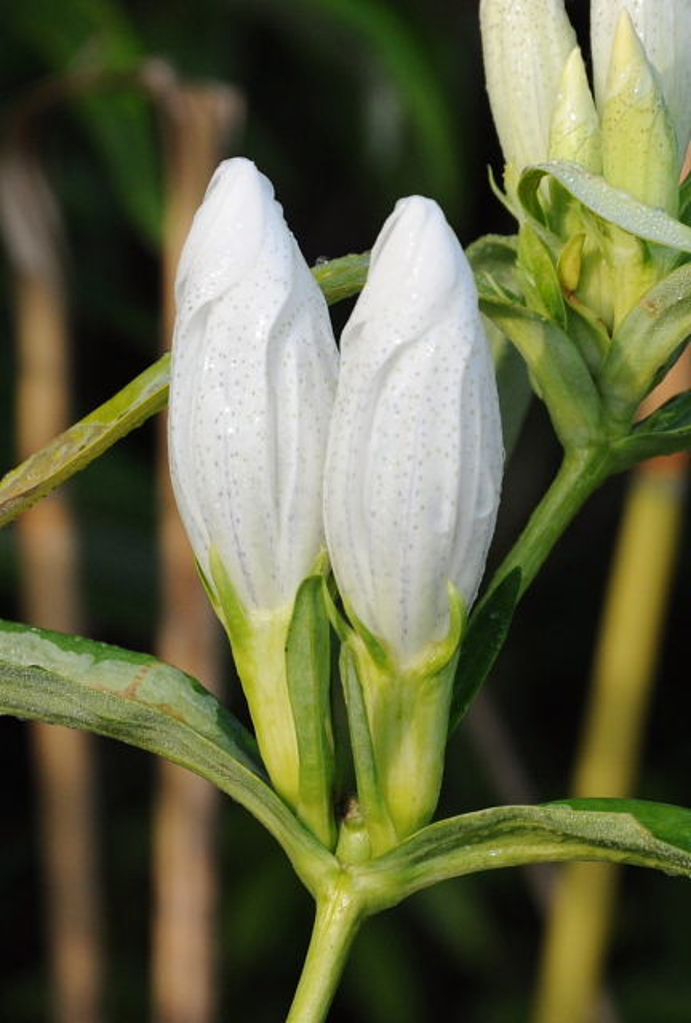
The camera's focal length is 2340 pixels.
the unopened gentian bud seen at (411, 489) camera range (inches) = 5.3
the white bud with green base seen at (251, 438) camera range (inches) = 5.3
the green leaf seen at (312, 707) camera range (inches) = 5.5
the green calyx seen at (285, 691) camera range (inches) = 5.6
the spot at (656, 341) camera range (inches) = 5.6
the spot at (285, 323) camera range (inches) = 5.3
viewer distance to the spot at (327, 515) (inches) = 5.3
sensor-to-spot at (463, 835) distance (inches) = 5.3
